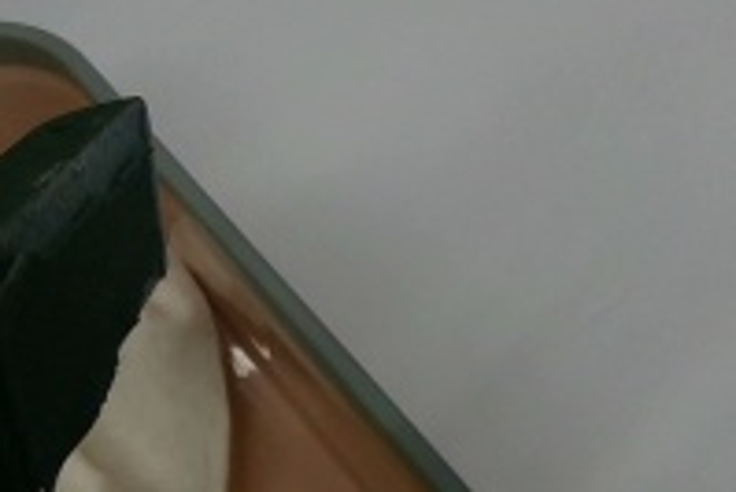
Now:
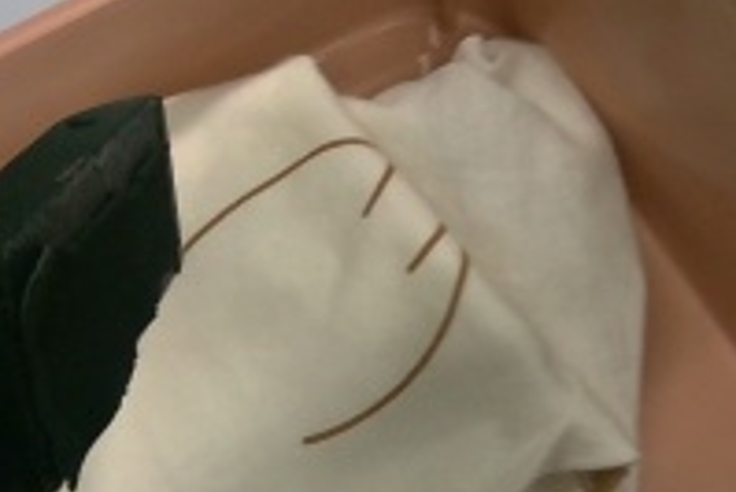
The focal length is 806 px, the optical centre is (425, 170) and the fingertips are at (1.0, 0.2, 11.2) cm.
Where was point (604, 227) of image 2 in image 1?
[190, 381]
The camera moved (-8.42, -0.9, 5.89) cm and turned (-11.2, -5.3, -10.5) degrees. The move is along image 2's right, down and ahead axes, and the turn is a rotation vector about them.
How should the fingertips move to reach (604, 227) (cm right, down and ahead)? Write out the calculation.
Same point in image 1: (190, 381)
Lens distortion: small
With the camera's turn undone = (190, 381) rotated by (11.2, 5.3, 10.5) degrees = (255, 180)
Parallax in x = 255 - 604 = -349 px
Pixels from centre = 255 - 425 = -170 px
Depth = (focal length × move right - pixels from centre × move ahead) / parallax = (806 × (-8.42) - (-170) × 5.89) / (-349) = (-6786.52 - (-1001.3)) / (-349) = -5785.22 / (-349) = 16.6 cm
Right of the camera = (x - centre x) × depth / focal length = (604 - 425) × 16.6 / 806 = 3.7 cm
Down from the camera = (y - centre y) × depth / focal length = (227 - 170) × 16.6 / 806 = 1.2 cm
Offset = (right, down, depth) - fingertips = (3.7, 1.2, 16.6) - (1.0, 0.2, 11.2) = (2.7, 1.0, 5.4) cm
If I closed now, would that point be between the fingertips? no
